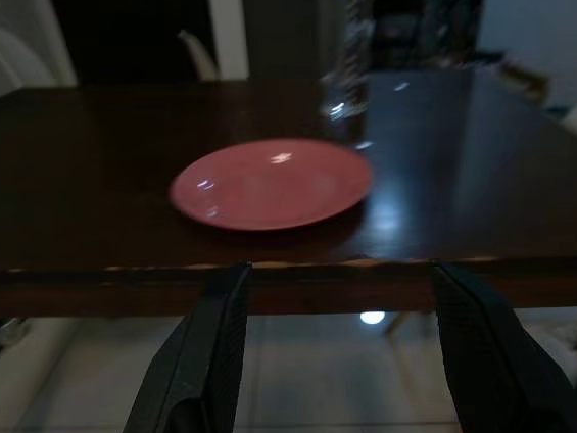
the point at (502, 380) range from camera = 7.0 cm
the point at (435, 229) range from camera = 35.0 cm
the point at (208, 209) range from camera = 37.6 cm
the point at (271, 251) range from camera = 32.8 cm
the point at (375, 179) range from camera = 43.1 cm
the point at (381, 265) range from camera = 31.1 cm
